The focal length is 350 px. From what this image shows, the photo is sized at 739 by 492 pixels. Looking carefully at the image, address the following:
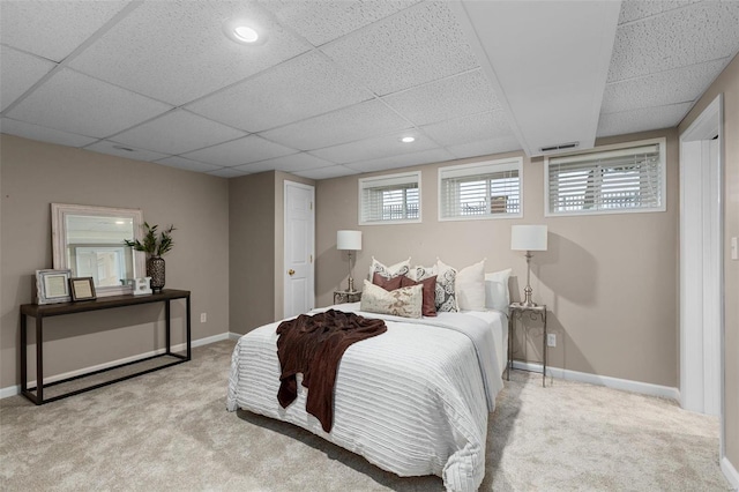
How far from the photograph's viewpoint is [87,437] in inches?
96.6

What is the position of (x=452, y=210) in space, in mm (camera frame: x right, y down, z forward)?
(997, -425, 4246)

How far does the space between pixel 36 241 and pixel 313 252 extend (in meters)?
3.01

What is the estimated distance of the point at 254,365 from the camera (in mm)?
2656

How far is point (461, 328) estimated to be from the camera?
270 cm

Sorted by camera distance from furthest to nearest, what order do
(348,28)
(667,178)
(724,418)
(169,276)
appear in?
(169,276)
(667,178)
(724,418)
(348,28)

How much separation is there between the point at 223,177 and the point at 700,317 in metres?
5.46

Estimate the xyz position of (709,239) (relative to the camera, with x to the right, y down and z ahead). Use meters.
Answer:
(2.66, -0.05, 2.75)

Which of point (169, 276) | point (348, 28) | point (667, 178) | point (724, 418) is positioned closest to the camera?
point (348, 28)

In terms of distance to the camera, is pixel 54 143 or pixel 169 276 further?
pixel 169 276

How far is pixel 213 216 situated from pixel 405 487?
4.22 meters

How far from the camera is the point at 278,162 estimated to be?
420cm

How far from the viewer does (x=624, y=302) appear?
10.8 ft

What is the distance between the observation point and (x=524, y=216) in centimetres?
375

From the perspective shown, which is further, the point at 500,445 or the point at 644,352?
the point at 644,352

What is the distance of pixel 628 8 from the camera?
152 cm

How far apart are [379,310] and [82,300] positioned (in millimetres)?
2889

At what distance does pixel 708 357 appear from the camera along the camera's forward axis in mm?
2756

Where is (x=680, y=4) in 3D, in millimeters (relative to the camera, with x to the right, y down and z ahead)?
(1338, -1040, 1512)

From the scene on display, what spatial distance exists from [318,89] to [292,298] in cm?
316

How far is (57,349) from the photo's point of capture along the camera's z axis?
3467mm

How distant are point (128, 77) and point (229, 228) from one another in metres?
3.16

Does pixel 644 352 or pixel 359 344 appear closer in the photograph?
pixel 359 344
